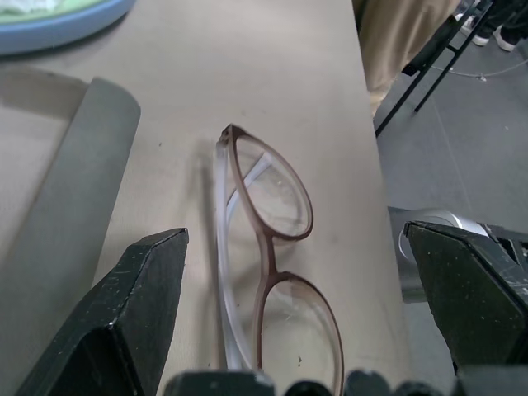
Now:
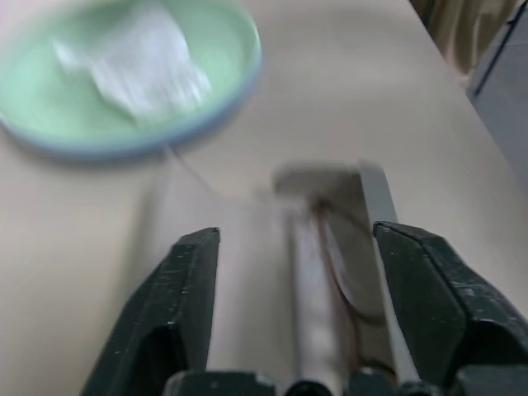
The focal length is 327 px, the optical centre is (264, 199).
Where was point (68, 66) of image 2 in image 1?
out of view
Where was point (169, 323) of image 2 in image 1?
on the gripper
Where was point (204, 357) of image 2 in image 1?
on the gripper
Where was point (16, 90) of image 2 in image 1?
out of view
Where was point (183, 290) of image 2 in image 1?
on the gripper
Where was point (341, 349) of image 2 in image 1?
hidden
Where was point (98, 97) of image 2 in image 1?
out of view
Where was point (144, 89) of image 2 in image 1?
out of view
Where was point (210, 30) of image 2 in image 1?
out of view
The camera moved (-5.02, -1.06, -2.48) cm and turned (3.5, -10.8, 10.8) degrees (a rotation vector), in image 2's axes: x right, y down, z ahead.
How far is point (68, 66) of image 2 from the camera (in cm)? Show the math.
In image 1: out of view, so can't triangulate
Estimated depth ≈ 26.9 cm
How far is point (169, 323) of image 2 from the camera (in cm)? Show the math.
In image 1: it moves with the camera, so can't triangulate
Estimated depth ≈ 6.0 cm
